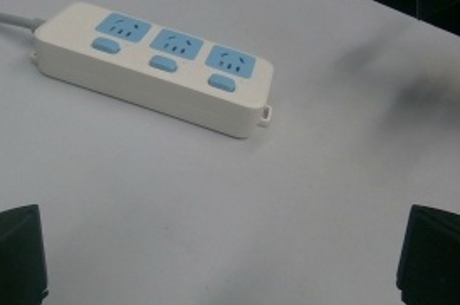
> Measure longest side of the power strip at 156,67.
Looks like 0.167 metres.
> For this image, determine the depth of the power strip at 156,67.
I'd estimate 0.246 metres.
